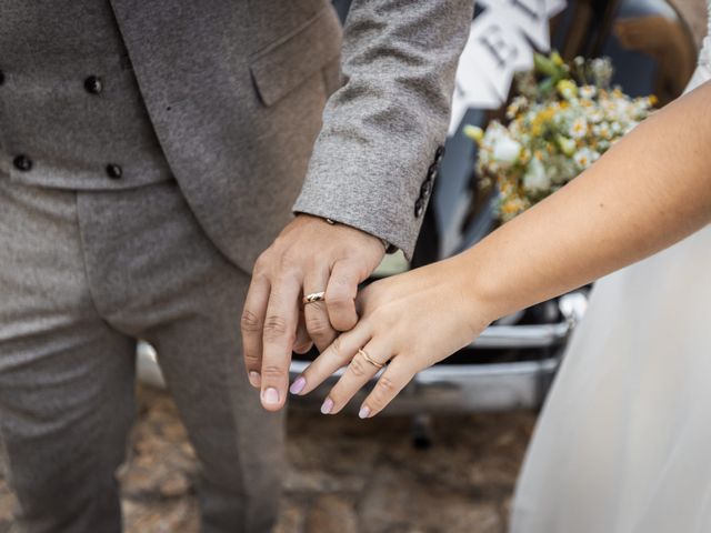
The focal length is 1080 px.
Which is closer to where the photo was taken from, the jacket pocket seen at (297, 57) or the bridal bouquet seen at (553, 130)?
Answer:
The jacket pocket seen at (297, 57) and the bridal bouquet seen at (553, 130) differ in depth, and the closer of them is the jacket pocket.
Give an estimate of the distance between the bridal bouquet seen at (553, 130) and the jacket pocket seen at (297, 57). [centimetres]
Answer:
From the bridal bouquet seen at (553, 130) to the jacket pocket seen at (297, 57) it is 42.3 cm.
